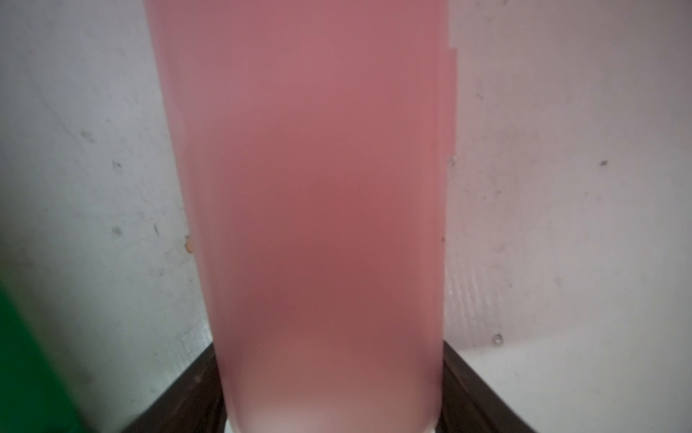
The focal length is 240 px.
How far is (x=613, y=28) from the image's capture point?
7.9 centimetres

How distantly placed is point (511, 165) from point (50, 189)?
159 mm

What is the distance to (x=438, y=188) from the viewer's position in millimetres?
87

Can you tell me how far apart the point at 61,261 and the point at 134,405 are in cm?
6.1

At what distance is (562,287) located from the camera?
0.098 meters

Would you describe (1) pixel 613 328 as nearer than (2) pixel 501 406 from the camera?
No

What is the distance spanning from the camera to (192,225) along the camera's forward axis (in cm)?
8.5

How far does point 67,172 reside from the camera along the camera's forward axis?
0.079 meters

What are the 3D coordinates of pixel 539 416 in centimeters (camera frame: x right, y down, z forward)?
(9.3, 8.6, 11.2)

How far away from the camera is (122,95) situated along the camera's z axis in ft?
0.248

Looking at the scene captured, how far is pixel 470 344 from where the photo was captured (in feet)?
0.337

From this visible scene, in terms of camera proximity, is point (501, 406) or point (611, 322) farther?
point (611, 322)

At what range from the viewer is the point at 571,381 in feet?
0.355

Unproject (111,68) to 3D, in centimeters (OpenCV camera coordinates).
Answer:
(-6.9, -4.2, 7.4)

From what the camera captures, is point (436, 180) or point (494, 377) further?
point (494, 377)

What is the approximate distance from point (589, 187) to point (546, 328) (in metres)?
0.055

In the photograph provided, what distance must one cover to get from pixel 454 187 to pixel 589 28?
62 mm
